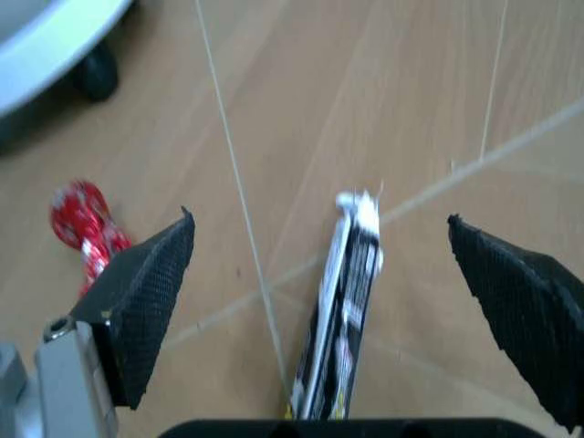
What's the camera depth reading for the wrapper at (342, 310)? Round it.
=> ~21 centimetres
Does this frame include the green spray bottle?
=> nope
